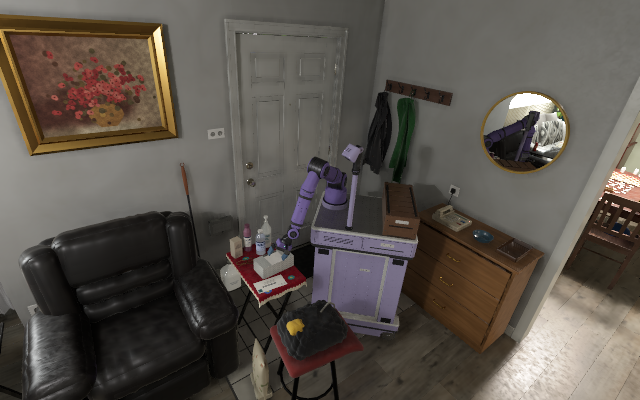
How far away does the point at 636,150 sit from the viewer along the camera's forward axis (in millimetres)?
4990

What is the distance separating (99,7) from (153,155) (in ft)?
2.90

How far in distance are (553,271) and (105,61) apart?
10.318 ft

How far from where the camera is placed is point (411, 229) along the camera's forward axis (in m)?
2.05

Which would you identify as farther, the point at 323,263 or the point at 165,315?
the point at 323,263

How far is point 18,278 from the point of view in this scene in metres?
2.07

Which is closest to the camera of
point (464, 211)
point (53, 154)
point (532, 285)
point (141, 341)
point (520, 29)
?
point (141, 341)

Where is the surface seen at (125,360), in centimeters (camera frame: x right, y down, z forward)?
(-101.2, 83.6, 169.0)

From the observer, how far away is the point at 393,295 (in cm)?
228.1

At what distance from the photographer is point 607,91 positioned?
1807mm

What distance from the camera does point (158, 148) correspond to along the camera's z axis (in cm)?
224.9

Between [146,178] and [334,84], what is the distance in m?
1.73

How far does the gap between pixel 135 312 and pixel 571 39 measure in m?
3.05

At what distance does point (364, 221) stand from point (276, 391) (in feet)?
4.11

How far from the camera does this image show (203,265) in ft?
7.13

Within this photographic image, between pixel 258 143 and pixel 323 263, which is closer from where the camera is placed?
pixel 323 263

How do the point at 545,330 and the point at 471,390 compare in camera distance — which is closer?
the point at 471,390

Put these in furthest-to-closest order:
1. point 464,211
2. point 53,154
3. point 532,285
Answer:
point 464,211, point 532,285, point 53,154

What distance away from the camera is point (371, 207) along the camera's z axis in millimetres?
2415

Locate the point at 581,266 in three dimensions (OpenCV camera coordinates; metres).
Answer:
(2.831, 0.720, 3.516)

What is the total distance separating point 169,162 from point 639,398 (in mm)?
3656

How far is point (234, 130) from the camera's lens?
8.183 ft

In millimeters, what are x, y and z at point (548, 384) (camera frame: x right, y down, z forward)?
(1601, 1293, 2276)
